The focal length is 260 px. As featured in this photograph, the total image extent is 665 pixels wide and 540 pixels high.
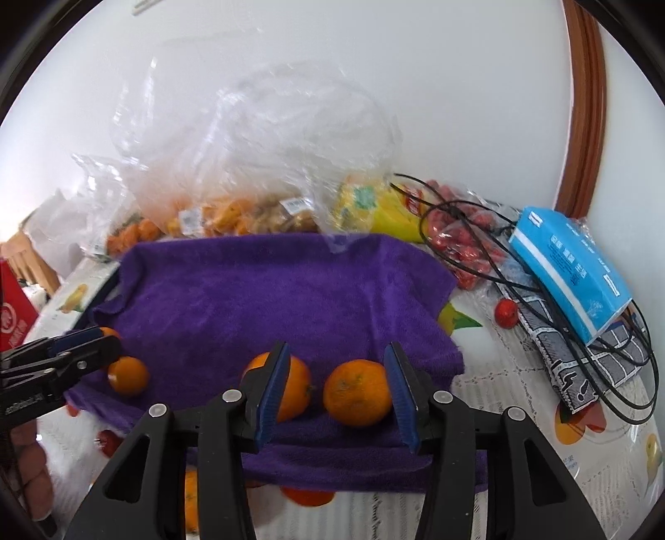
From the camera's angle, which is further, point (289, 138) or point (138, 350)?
point (289, 138)

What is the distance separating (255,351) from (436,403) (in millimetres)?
152

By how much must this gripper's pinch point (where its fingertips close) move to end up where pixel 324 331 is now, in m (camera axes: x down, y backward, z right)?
(0.003, -0.075, -0.012)

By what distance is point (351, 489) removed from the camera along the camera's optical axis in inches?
4.36

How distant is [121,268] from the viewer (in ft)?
0.766

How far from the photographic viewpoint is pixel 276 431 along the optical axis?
0.458ft

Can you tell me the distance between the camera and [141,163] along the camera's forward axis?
0.648ft

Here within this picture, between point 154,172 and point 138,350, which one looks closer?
point 138,350

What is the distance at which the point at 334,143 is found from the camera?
0.231m

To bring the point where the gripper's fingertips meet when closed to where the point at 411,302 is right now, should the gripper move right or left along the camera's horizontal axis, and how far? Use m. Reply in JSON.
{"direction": "right", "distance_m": 0.052}

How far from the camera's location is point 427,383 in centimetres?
8.4

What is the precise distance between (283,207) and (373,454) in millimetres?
282

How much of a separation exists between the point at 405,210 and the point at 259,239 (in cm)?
18.0

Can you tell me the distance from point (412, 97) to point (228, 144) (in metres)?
0.274

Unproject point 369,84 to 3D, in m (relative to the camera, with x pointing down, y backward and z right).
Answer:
(-0.292, -0.292, 0.047)

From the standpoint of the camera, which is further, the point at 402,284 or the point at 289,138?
the point at 289,138

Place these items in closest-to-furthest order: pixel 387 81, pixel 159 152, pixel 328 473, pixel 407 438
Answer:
pixel 407 438 → pixel 328 473 → pixel 159 152 → pixel 387 81

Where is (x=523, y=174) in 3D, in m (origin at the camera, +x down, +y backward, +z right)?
(-0.200, -0.347, 0.343)

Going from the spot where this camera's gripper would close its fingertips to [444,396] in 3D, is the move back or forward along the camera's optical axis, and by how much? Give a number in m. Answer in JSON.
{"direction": "back", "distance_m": 0.055}

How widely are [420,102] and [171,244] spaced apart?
1.315 feet

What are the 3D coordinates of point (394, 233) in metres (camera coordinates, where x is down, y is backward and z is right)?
(-0.057, -0.288, 0.066)

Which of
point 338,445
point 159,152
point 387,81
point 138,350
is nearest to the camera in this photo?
point 338,445

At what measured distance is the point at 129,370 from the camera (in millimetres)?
137

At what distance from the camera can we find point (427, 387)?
3.19 inches

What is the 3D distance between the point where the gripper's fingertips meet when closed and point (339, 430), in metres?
0.057

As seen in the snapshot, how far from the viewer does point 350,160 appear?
23.1 cm
